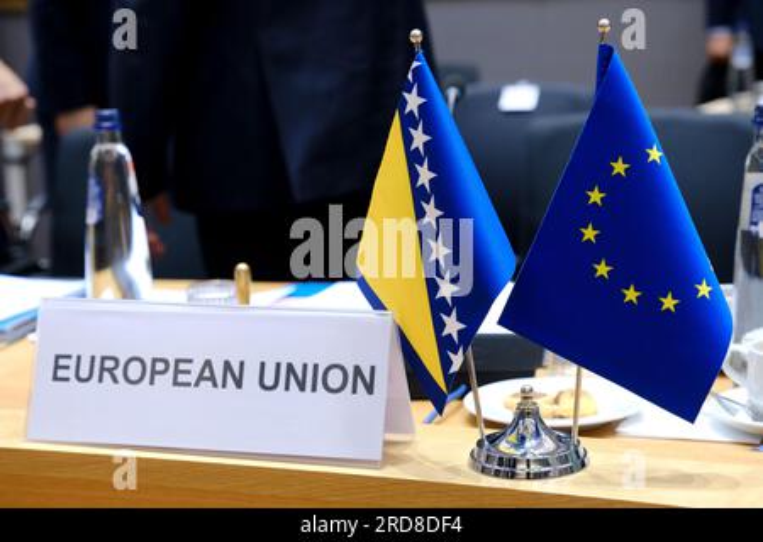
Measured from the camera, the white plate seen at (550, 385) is 1.66 metres away.
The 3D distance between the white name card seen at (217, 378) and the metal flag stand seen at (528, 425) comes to 0.26 metres.
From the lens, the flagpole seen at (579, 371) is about 1.41 metres away.
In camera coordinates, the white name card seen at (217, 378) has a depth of 1.44 metres.
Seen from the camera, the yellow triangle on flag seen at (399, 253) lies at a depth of 1.47 metres.
